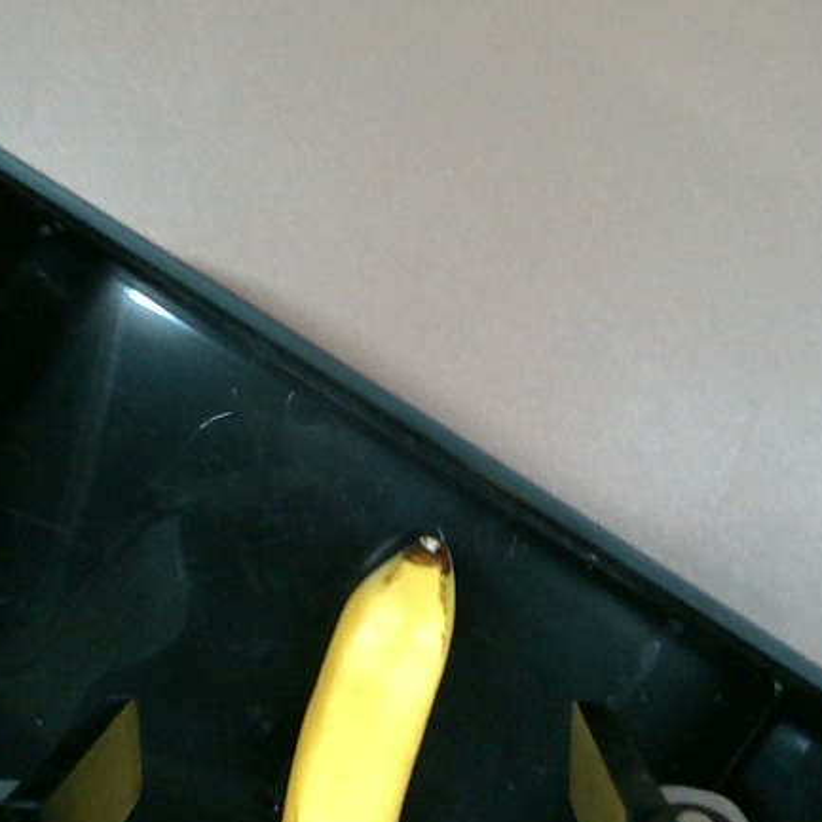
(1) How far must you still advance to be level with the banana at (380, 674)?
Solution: That'd be 5.3 centimetres.
